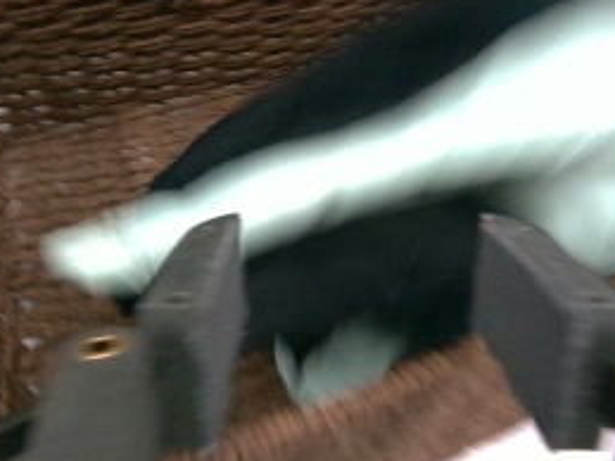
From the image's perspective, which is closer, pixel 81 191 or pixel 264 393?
pixel 264 393

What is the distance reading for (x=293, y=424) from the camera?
10.8 cm

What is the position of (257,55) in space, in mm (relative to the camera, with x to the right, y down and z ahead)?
(-33, -115, 336)

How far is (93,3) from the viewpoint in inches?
10.83

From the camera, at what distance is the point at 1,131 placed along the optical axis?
1.021 feet

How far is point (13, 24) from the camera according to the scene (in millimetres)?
267

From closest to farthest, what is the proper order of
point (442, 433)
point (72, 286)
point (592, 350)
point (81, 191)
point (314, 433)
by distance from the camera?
1. point (592, 350)
2. point (314, 433)
3. point (442, 433)
4. point (72, 286)
5. point (81, 191)

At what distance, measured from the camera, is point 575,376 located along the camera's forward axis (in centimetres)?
7.0

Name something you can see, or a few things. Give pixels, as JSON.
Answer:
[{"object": "mint cloth", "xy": [476, 136]}]

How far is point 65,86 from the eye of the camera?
305 mm

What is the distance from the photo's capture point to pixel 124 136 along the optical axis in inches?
12.80

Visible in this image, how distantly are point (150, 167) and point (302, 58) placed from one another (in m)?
0.127

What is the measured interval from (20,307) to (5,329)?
24 mm

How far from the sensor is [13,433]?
65 mm

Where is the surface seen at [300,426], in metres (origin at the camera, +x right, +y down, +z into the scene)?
(-0.001, 0.041, 0.108)

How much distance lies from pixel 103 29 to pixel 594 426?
0.983ft

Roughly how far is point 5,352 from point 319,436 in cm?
17.4

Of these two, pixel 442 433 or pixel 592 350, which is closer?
pixel 592 350
